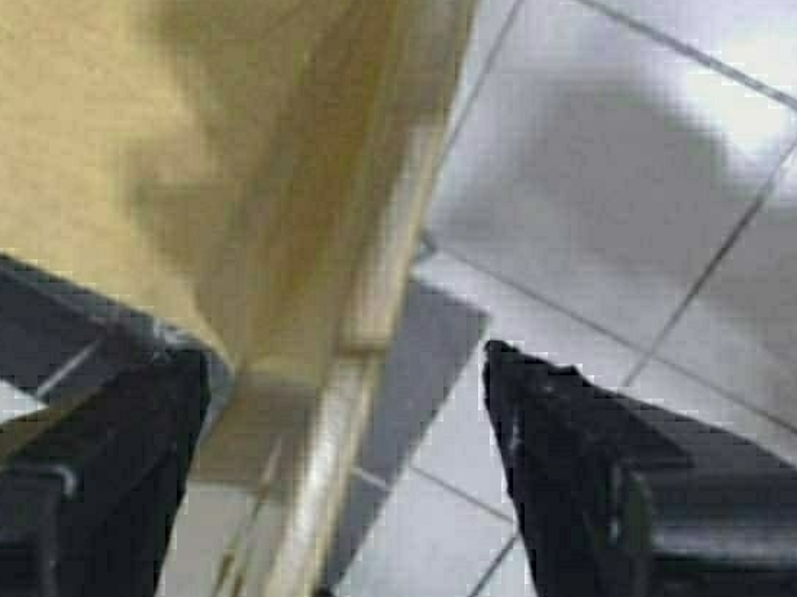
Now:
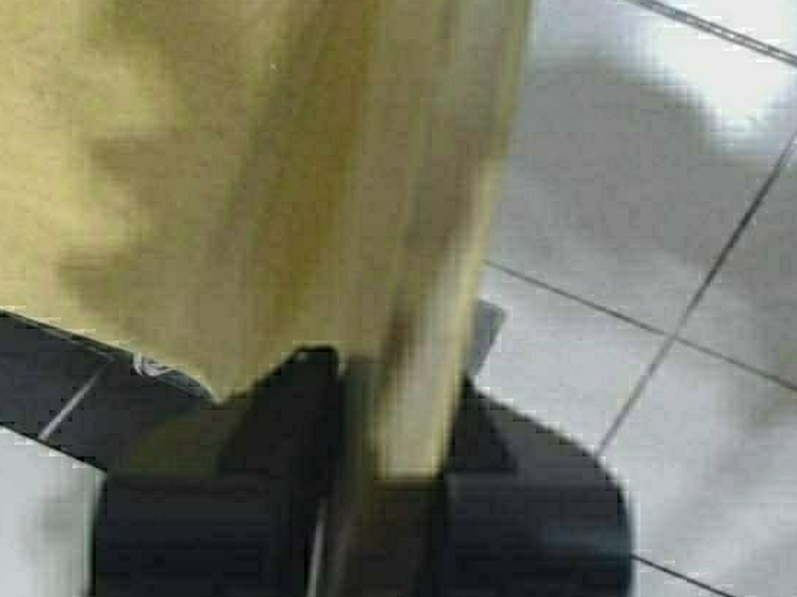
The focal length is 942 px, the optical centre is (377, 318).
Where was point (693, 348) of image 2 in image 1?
[670, 368]
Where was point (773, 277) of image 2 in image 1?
[750, 302]
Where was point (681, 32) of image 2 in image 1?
[681, 61]
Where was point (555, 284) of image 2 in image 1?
[543, 291]
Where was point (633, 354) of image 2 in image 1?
[612, 365]
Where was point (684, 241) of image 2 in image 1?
[669, 260]
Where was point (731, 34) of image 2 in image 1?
[724, 67]
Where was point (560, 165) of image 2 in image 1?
[557, 177]
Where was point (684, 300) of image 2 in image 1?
[661, 320]
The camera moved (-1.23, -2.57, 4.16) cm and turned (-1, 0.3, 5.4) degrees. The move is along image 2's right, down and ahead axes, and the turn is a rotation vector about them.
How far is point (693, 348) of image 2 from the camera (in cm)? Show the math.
Same point in image 1: (670, 368)
Lens distortion: small
Corrected for the turn = (670, 368) rotated by (1, -0.3, -5.4) degrees = (667, 324)
Parallax in x = 667 - 693 = -26 px
Pixels from centre = 667 - 377 = 290 px
Depth = (focal length · move right - pixels from centre · move ahead) / parallax = (942 · (-1.23) - 290 · 4.16) / (-26) = (-1158.66 - 1206.4) / (-26) = -2365.06 / (-26) = 91.0 cm
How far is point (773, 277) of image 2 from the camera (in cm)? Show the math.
Same point in image 1: (750, 302)
Lens distortion: small
Corrected for the turn = (750, 302) rotated by (1, -0.3, -5.4) degrees = (741, 251)
Parallax in x = 741 - 773 = -32 px
Pixels from centre = 741 - 377 = 364 px
Depth = (focal length · move right - pixels from centre · move ahead) / parallax = (942 · (-1.23) - 364 · 4.16) / (-32) = (-1158.66 - 1514.24) / (-32) = -2672.9 / (-32) = 83.5 cm
